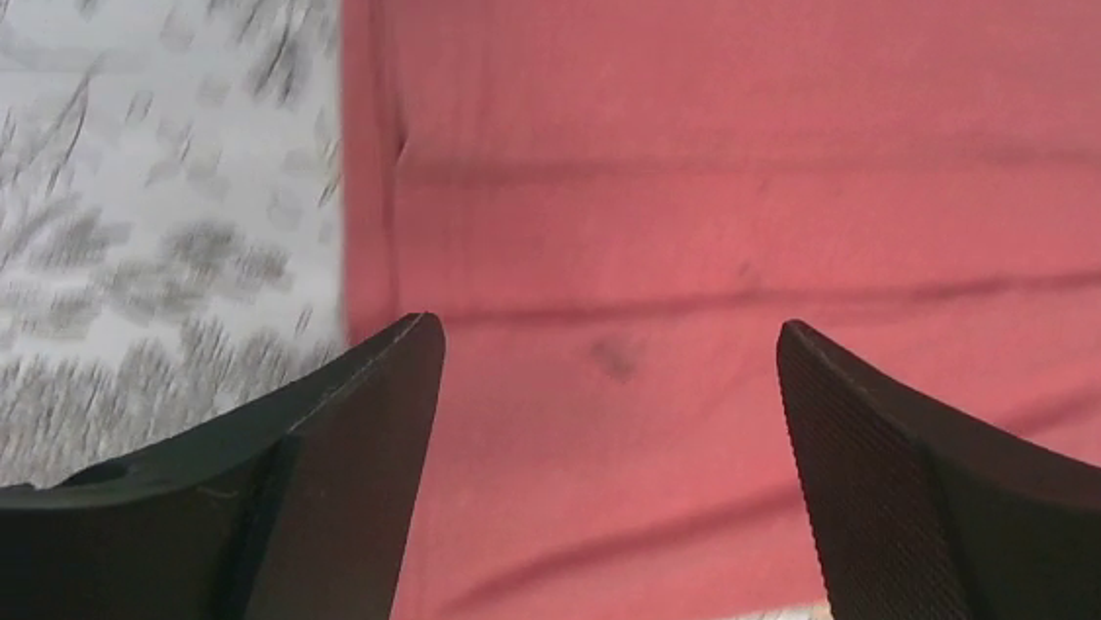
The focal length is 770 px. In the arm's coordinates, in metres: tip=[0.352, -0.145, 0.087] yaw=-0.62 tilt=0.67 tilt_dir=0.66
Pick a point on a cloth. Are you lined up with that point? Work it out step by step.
Cloth: pixel (867, 53)
Where the gripper would land if lowered vertically: (551, 246)
Gap right in the image ≈ 0.091 m
Gap up in the image ≈ 0.053 m
Image right, in the arm's axes = (cos(yaw), sin(yaw)) = (cos(-0.62), sin(-0.62)) = (0.814, -0.581)
Image up, in the arm's axes = (-sin(yaw), cos(yaw)) = (0.581, 0.814)
Move = gap right × image right + gap up × image up = 0.091 × (0.814, -0.581) + 0.053 × (0.581, 0.814) = (0.105, -0.010) m
New position = tip + move = (0.352, -0.145) + (0.105, -0.010) = (0.457, -0.155) m
Distance to move = √(0.105² + (-0.010)²) = 0.105 m
Lined up (within 0.02 m)? 0.105 ≥ 0.02, so no
